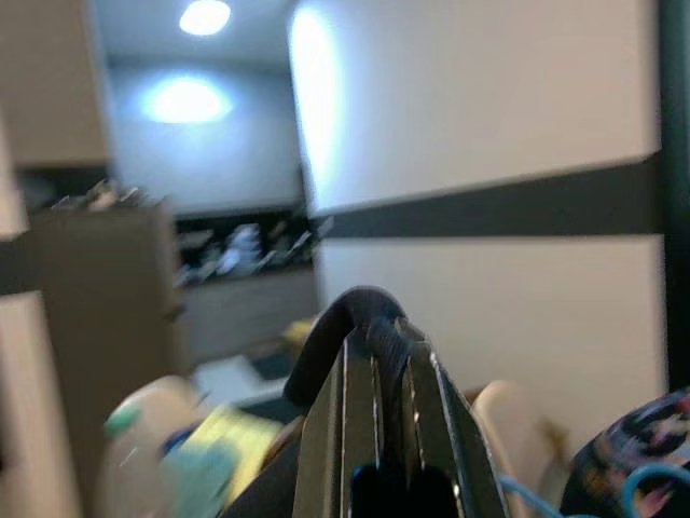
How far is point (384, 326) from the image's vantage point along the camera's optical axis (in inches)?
3.84

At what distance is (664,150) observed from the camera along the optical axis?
2.870ft

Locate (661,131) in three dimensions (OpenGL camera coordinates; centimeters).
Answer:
(63.1, 25.6, -88.1)

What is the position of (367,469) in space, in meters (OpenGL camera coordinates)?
(0.003, -0.033, -0.068)

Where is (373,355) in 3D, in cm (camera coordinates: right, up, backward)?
(0.5, -2.0, -9.1)

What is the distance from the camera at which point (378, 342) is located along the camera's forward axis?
0.093 m

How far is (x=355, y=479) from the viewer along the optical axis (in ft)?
0.218

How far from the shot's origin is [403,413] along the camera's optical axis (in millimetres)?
77

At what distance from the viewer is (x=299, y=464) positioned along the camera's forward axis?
0.234 feet

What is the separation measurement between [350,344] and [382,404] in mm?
18

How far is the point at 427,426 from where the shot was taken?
0.072 metres

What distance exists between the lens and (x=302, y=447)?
74 millimetres

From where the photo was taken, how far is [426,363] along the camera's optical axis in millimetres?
84
